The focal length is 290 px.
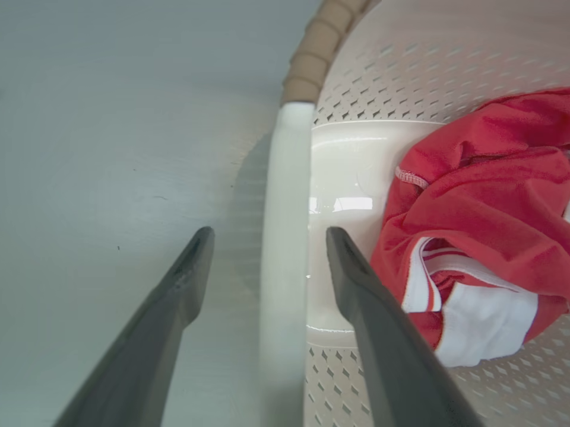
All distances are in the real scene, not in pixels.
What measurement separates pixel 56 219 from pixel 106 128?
7.3 cm

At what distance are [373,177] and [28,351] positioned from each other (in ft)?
0.906

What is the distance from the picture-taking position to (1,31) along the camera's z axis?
0.183m

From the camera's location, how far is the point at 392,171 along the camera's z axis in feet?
0.668

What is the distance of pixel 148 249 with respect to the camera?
20.7 cm

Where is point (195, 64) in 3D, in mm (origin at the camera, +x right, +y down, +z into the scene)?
(-65, -108, 211)

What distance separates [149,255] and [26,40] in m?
0.174

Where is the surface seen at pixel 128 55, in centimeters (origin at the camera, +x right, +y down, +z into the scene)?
(-11.1, -11.4, 20.3)

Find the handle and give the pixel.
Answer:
(286, 207)

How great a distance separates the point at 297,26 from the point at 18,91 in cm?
20.3

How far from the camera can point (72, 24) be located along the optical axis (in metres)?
0.194

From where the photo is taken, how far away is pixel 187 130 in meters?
0.210

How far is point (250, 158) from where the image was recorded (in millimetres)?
218

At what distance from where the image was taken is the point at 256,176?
22.0cm

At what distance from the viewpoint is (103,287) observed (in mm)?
200
